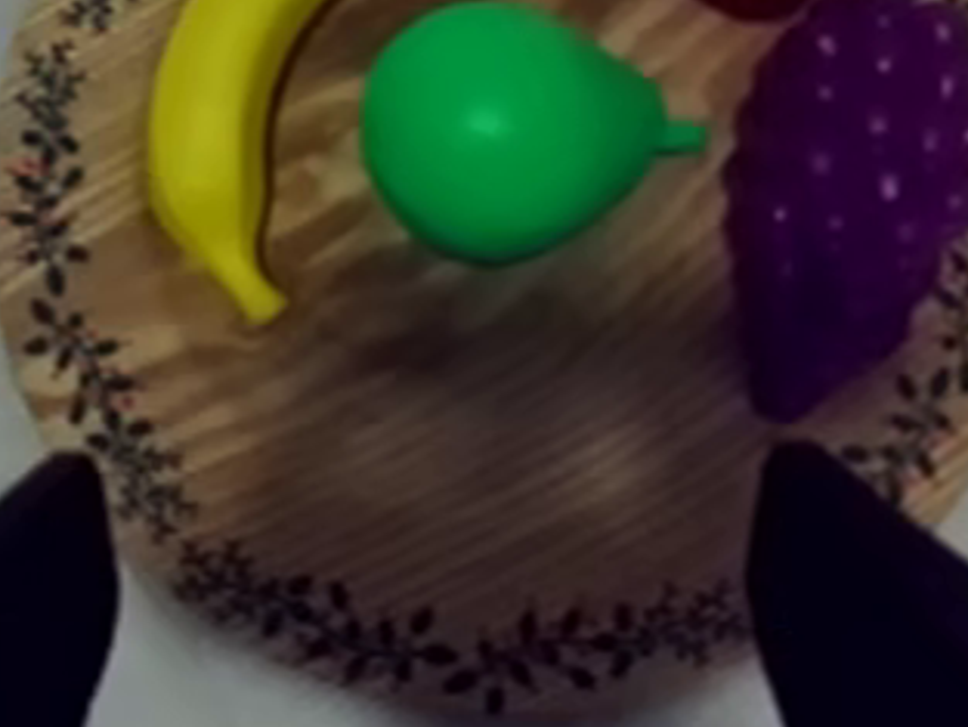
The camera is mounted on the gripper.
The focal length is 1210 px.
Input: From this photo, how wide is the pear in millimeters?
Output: 65
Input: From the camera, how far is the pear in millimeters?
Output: 277
